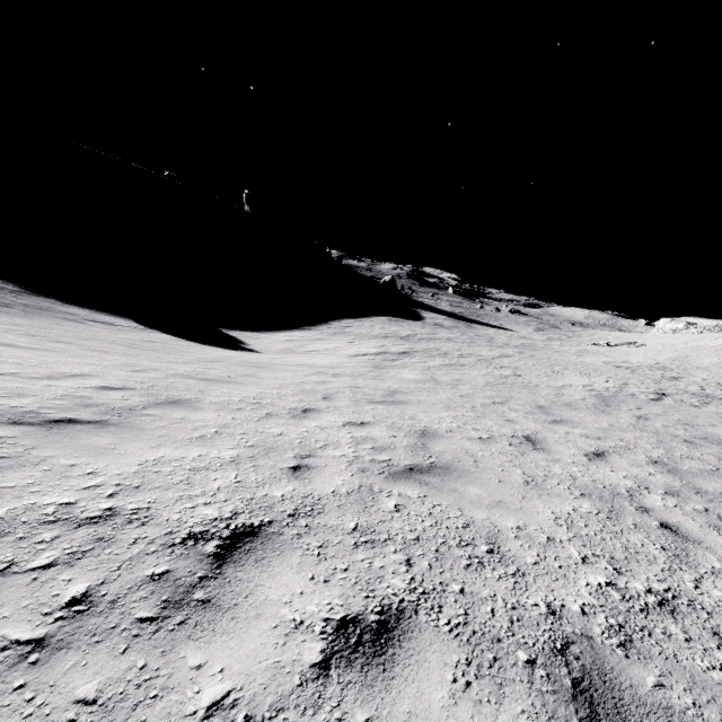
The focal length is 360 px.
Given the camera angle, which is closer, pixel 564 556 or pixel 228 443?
pixel 564 556

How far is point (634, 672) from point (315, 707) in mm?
1804

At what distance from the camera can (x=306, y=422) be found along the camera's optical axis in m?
5.77

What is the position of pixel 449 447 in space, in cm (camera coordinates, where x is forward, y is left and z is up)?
(539, -132, -129)

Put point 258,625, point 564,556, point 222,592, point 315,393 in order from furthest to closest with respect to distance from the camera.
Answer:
point 315,393 > point 564,556 > point 222,592 > point 258,625

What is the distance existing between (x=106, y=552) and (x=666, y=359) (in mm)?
40674

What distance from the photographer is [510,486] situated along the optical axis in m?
4.32

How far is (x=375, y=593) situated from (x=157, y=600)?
4.03 ft

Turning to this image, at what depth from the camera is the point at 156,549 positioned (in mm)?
2283

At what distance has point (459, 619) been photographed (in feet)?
7.10

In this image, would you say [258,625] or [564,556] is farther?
[564,556]

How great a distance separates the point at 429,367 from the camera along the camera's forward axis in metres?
18.4

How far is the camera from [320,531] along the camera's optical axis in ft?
9.11

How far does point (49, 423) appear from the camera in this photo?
13.3 feet

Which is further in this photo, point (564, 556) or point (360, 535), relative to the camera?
point (564, 556)

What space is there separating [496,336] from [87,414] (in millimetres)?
47180

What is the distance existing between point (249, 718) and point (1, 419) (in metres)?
4.30

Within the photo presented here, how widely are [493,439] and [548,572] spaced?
359 cm

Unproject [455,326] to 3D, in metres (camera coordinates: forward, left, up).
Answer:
(53.34, -13.92, 5.08)

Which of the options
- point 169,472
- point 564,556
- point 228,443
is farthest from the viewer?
point 228,443

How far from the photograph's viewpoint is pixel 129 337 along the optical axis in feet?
48.2

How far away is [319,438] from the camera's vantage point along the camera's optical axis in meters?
5.02

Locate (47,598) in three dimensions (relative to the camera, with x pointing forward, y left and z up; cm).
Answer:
(182, 158, -120)
